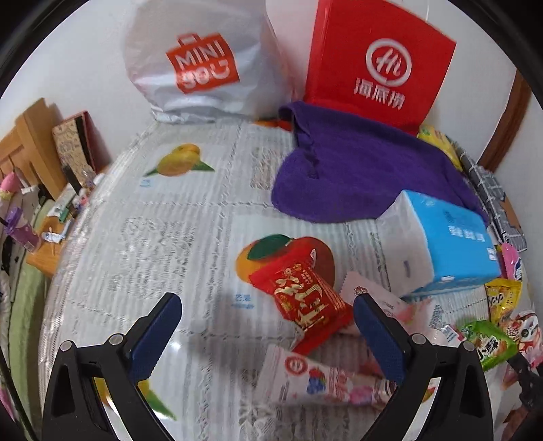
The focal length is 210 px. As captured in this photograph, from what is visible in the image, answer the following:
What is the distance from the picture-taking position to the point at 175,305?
3.91 inches

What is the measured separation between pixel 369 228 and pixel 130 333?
0.218 m

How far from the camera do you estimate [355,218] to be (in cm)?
20.0

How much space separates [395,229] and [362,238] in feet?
0.118

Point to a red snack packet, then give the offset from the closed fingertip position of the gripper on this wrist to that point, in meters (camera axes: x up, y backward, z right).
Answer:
(305,302), offset (-0.009, -0.001, 0.025)

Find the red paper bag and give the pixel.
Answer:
(380, 64)

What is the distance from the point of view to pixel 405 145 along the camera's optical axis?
31.0 cm

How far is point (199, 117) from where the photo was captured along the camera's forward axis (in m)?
0.286

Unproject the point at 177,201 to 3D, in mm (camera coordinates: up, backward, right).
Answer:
(35, -196, -92)

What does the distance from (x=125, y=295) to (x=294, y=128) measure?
0.256 metres

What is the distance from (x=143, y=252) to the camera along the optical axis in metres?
0.161

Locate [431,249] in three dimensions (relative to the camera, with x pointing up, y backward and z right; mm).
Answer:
(-11, -122, 123)

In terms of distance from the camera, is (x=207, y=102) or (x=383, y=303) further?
(x=207, y=102)

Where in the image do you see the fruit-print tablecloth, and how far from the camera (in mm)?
[153,237], 170 mm

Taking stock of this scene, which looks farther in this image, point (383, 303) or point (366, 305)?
point (383, 303)

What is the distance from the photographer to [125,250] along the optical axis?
0.160 metres

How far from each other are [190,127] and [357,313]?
32.7cm

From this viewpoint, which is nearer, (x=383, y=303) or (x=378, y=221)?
(x=383, y=303)

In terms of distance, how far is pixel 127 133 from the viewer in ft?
1.418

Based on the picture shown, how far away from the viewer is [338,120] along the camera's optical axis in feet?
0.976
